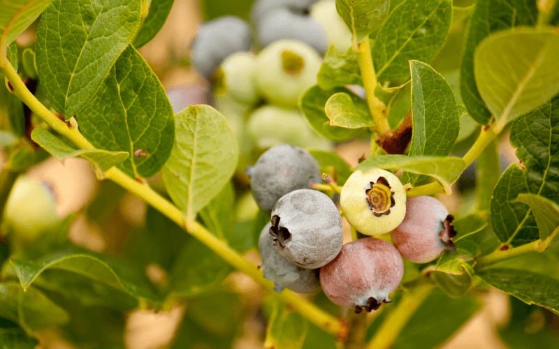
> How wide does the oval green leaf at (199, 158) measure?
1.1 centimetres.
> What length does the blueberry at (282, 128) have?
1.7 centimetres.
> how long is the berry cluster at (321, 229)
2.8 centimetres.
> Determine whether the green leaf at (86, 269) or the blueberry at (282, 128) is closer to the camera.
The green leaf.
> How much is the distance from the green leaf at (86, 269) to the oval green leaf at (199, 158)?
2.7 centimetres.
